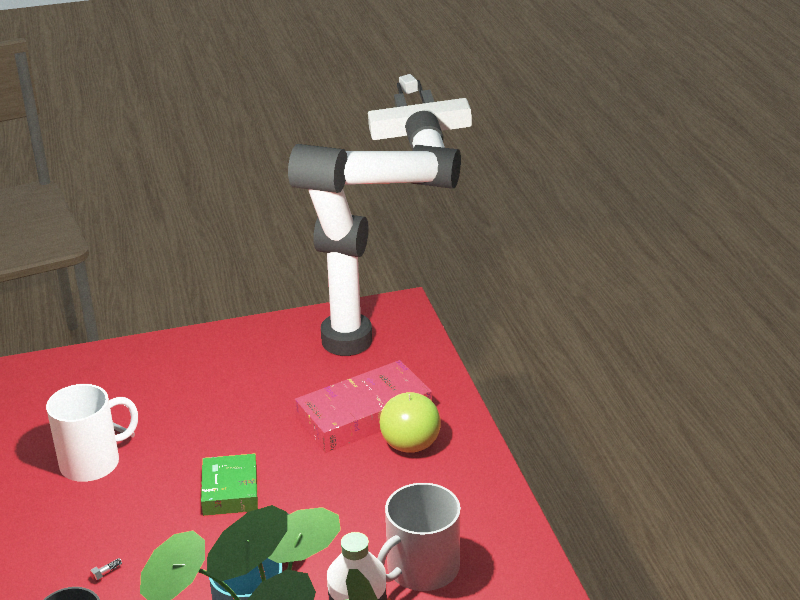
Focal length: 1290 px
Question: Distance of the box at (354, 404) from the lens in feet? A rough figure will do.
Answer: 6

